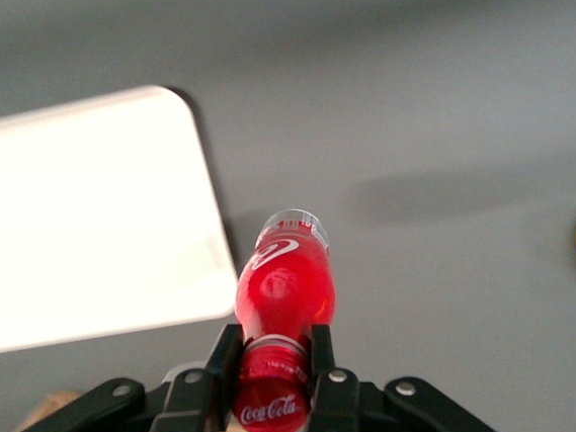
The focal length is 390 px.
If I'm looking through this camera, how far away is the tray at pixel (88, 223)? (in cm)
Answer:
44.2
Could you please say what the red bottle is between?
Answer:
The red bottle is between the two black fingers of the gripper.
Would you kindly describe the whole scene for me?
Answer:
A black gripper at the bottom of the view is around a red Coca-Cola bottle, with the cap end towards the camera. A bright white, flat object with rounded corners lies to the left. The background is a plain grey surface with some soft shadows.
Compare the depth of the spot at pixel (371, 2) and the spot at pixel (69, 272); which is closer to the camera?
Answer:
spot at pixel (371, 2)
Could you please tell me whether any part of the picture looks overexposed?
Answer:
Yes, the pale flat area on the left is so bright that its surface detail is washed out.
Which is the more distant of the spot at pixel (266, 404) and the spot at pixel (371, 206)?
Answer:
spot at pixel (371, 206)
